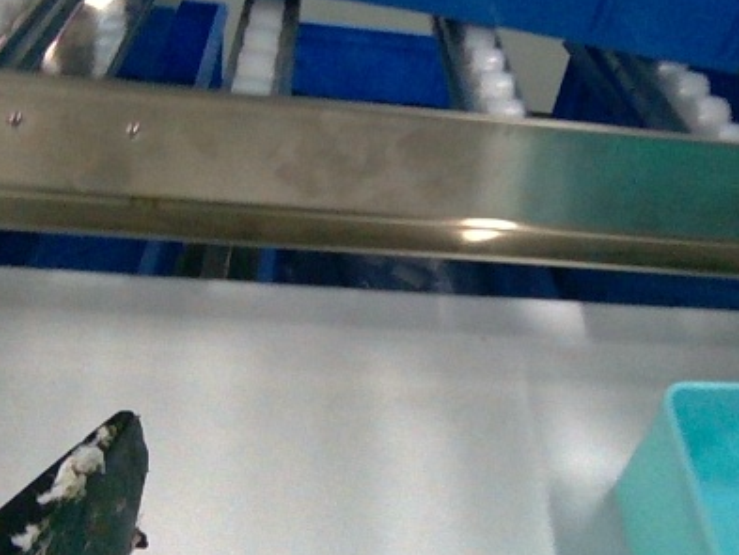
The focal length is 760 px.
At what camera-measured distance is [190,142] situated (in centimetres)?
39.0

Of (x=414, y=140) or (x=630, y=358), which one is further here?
(x=630, y=358)

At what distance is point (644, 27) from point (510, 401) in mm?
280

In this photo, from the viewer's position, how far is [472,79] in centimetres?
49.5

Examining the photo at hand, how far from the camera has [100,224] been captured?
426mm

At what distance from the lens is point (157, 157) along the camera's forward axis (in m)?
0.395

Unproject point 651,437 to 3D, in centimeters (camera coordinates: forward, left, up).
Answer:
(39.5, -14.9, -8.5)

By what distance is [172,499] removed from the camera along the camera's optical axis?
422mm

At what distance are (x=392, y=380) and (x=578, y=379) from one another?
4.99 inches

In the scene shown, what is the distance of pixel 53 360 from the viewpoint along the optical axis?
47.2cm

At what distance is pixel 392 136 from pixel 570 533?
0.246 meters

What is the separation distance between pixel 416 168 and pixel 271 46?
14.1cm

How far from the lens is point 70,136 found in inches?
15.20

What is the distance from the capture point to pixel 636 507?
1.367 feet

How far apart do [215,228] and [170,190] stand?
35 millimetres

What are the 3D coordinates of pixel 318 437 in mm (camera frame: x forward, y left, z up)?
(455, 31, -96)

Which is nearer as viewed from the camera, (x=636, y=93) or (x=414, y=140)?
(x=414, y=140)

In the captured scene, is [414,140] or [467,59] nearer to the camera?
[414,140]

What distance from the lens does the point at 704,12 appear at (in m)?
0.514

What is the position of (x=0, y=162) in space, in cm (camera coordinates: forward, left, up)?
(39.7, 19.2, 6.0)

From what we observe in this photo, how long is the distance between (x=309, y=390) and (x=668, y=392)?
0.214m
